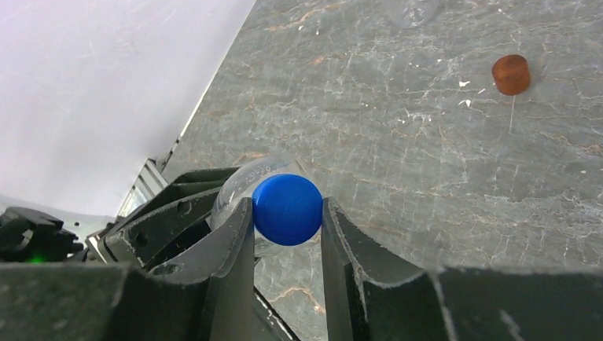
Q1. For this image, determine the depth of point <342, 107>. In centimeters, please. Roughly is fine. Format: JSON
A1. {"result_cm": 47}

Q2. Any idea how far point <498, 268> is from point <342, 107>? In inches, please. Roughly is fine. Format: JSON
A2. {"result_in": 11}

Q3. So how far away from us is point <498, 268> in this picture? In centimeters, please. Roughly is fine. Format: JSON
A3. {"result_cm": 30}

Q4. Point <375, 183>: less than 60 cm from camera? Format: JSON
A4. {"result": true}

